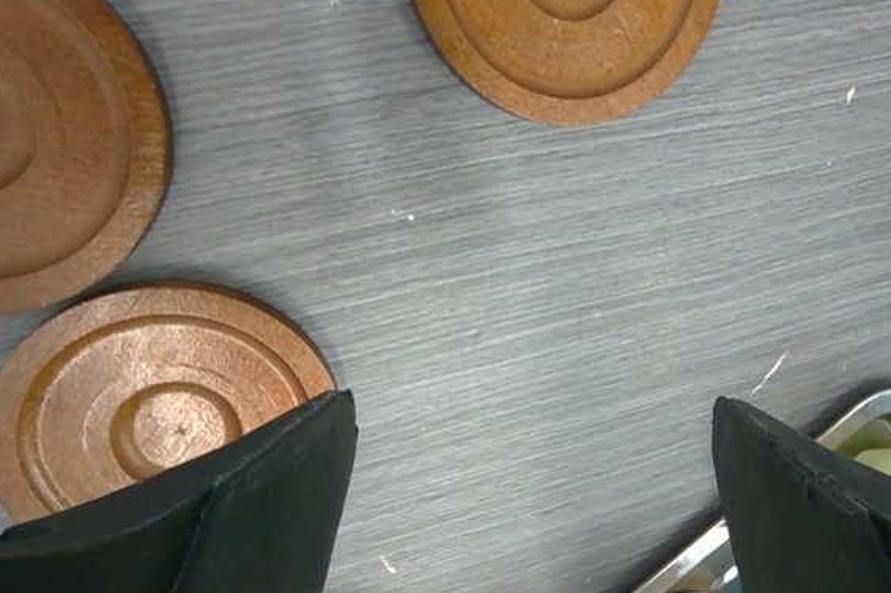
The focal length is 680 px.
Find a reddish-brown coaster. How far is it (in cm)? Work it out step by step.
Location: (569, 22)
Edges: (430, 33), (706, 33)
Span in pixels = 706 - 430 = 276 px
Real span ~ 9.7 cm
Distance = focal length * real span / span in pixels = 680 * 9.7 / 276 = 23.9 cm
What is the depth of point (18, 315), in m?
0.213
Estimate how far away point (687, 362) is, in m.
0.295
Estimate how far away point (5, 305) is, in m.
0.202
